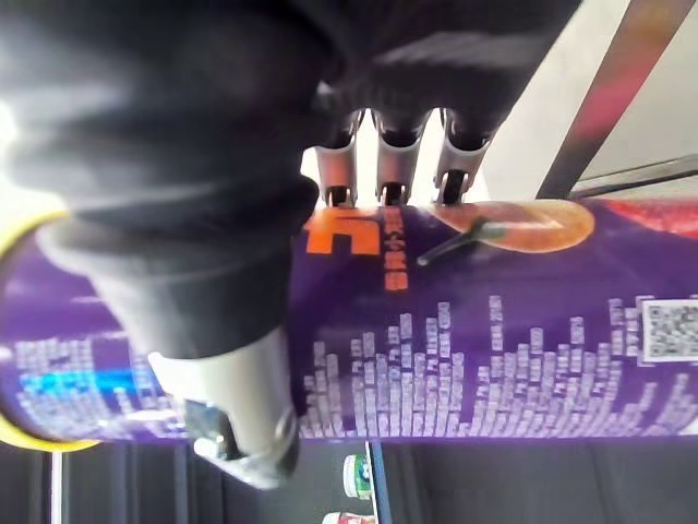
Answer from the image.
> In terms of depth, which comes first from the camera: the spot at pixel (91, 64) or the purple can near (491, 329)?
The spot at pixel (91, 64).
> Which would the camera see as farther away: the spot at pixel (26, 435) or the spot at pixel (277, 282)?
My answer is the spot at pixel (26, 435).
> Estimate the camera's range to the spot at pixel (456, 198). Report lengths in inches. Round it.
Close to 5 inches.
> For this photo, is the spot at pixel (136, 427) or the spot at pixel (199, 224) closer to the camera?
The spot at pixel (199, 224), by the look of it.
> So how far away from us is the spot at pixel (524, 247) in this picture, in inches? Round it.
I'd estimate 4 inches.
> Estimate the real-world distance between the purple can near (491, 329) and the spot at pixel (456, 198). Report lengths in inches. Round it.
About 2 inches.
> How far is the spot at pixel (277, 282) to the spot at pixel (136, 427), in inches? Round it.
Just about 3 inches.
